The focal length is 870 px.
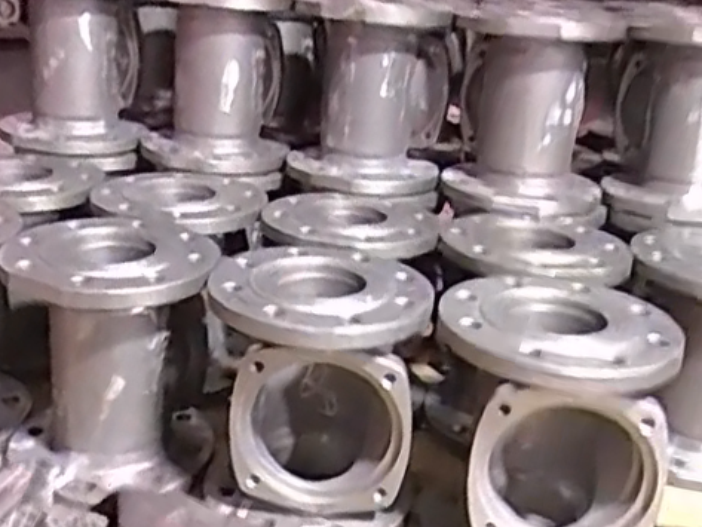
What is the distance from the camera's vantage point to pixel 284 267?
0.79 metres

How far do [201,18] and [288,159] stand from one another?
20.8cm

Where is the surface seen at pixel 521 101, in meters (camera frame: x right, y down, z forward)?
(0.197, -0.187, 1.007)

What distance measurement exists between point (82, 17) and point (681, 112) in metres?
0.72

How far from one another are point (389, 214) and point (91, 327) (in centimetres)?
34.1

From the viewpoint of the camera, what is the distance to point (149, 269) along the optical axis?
29.73 inches

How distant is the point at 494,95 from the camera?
1054 mm

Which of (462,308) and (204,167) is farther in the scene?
(204,167)

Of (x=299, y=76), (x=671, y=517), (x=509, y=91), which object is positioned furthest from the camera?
(x=299, y=76)

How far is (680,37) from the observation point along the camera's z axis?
2.885ft

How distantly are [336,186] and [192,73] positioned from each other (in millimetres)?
225

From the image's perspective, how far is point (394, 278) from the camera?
2.587 feet

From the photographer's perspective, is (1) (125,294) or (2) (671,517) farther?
(2) (671,517)

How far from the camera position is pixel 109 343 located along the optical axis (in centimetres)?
78.6

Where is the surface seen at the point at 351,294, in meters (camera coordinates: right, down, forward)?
(0.000, 0.026, 0.750)

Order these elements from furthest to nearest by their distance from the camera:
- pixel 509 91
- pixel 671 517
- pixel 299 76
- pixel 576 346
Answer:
1. pixel 299 76
2. pixel 509 91
3. pixel 671 517
4. pixel 576 346

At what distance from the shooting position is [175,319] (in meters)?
0.85

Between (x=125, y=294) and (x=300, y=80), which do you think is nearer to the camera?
(x=125, y=294)

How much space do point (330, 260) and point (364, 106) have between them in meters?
0.26

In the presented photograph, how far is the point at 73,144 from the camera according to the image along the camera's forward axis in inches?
42.63

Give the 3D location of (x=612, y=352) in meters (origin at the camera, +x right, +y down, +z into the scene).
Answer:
(0.195, 0.066, 0.661)

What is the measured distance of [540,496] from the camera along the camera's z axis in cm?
84.8

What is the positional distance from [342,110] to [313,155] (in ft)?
0.39
